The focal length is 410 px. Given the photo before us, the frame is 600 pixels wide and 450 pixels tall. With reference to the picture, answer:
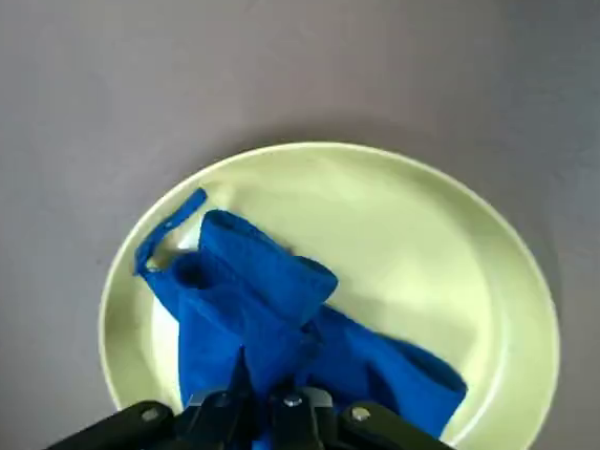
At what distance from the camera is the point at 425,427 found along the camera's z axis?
16.7 centimetres

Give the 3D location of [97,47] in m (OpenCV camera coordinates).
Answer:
(-0.083, -0.072, 0.162)

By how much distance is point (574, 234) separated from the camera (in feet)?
0.544

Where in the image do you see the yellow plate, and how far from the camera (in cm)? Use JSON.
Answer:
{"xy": [404, 242], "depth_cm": 17.2}

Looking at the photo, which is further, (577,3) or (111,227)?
(111,227)

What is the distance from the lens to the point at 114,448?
3.52 inches

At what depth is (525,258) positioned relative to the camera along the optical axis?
161 millimetres

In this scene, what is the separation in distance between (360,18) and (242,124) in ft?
0.196

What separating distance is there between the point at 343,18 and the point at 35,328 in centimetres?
20.8

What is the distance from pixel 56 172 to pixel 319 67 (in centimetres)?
12.5

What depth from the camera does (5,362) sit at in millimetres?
212

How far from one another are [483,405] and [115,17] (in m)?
0.232

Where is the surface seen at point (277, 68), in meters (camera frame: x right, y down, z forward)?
(-0.009, -0.061, 0.158)

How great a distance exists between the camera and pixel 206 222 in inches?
6.35

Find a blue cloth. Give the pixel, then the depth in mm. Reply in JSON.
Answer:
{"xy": [259, 286], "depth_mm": 147}

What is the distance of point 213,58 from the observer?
159 millimetres

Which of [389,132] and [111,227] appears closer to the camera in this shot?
[389,132]

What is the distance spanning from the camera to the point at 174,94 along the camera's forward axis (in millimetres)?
164
